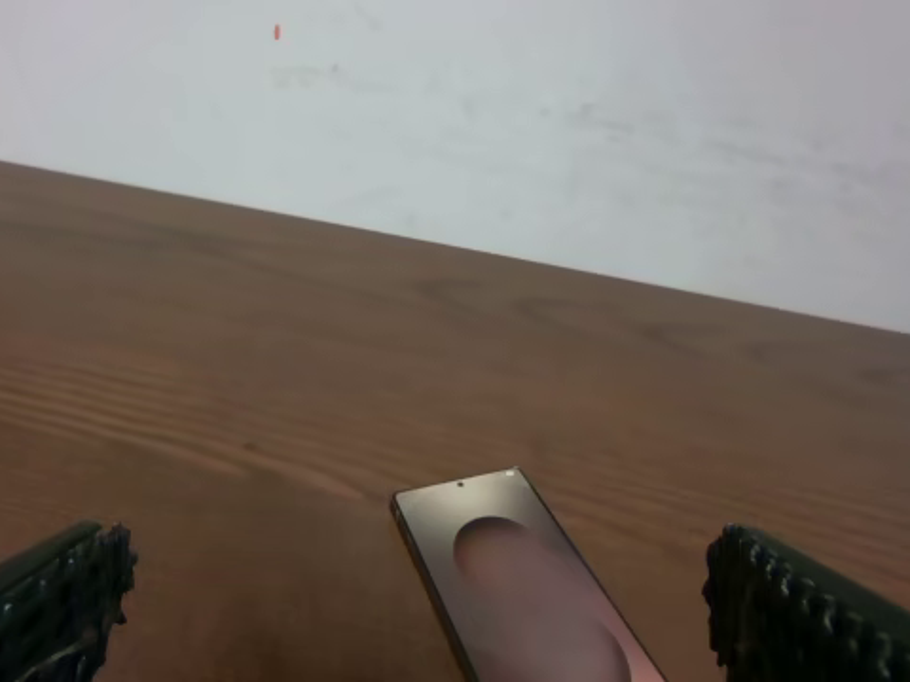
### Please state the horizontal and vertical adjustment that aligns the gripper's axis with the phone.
Depth aside, aligning with the phone needs a move of 1.9 inches right and 6.0 inches down.

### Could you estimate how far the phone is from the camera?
The picture puts the phone at a depth of 10.5 inches.

